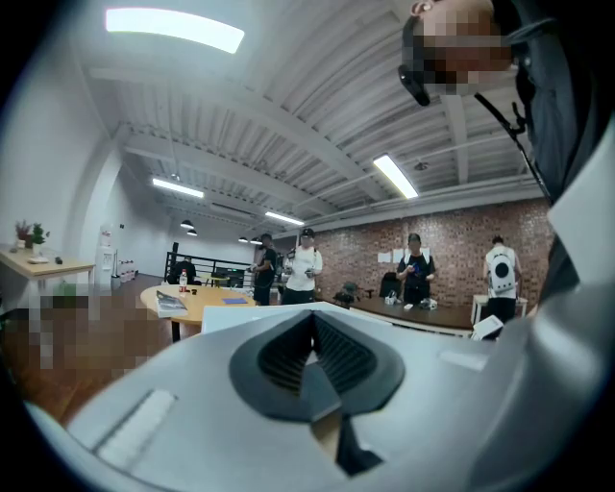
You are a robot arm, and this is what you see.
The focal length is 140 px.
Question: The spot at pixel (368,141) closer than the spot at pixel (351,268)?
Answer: yes

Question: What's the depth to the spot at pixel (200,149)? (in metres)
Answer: 2.00 metres or so.

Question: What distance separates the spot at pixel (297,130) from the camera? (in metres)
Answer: About 1.49 metres.

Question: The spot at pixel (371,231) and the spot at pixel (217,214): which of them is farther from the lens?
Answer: The spot at pixel (217,214) is the farther one.

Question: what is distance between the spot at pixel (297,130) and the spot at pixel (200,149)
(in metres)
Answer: approx 1.90 metres

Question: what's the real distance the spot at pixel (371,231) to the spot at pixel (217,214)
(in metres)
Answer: I get 4.68 metres.

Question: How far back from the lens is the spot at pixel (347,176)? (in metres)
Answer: 2.20 metres from the camera.

